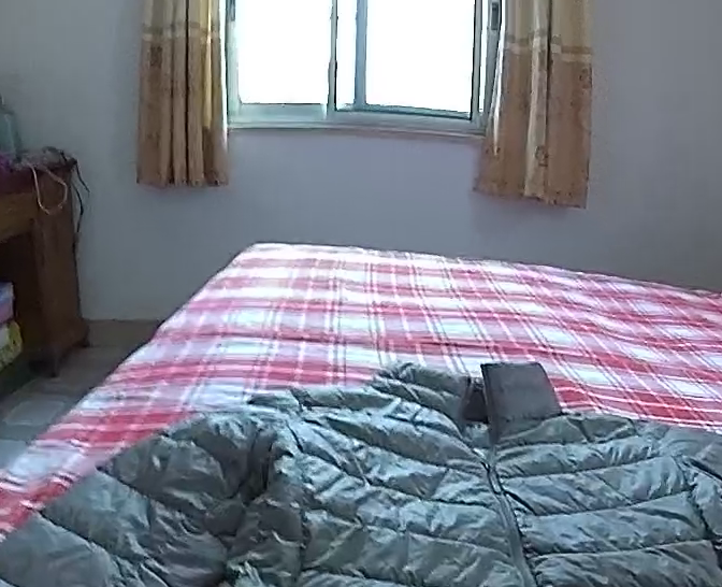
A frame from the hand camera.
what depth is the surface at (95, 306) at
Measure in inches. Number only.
100.3

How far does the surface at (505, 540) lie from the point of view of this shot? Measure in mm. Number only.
457

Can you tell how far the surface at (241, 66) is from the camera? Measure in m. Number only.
2.421

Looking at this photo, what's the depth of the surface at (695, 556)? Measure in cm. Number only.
42.0

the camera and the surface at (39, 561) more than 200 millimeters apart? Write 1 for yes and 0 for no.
1

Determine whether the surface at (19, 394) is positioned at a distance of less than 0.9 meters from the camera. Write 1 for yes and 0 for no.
0

